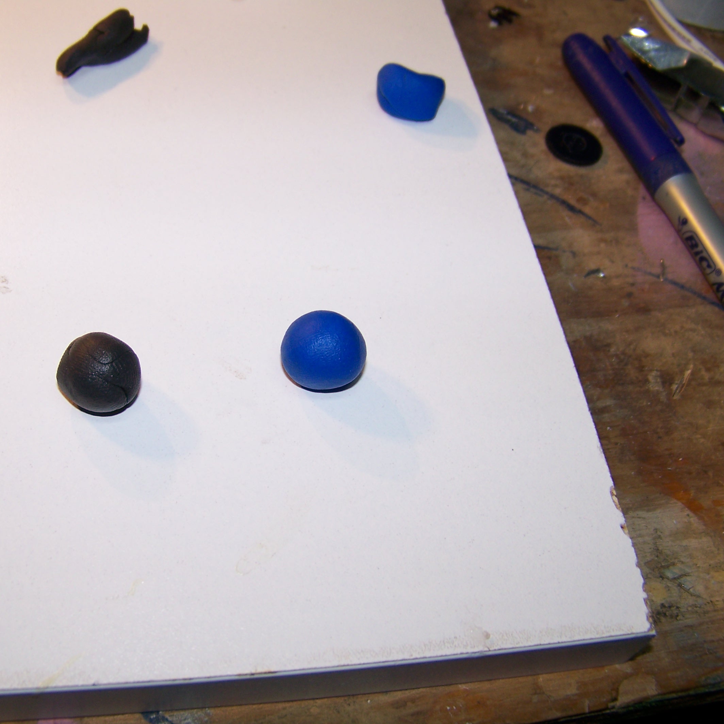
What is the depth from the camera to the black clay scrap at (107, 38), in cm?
22.0
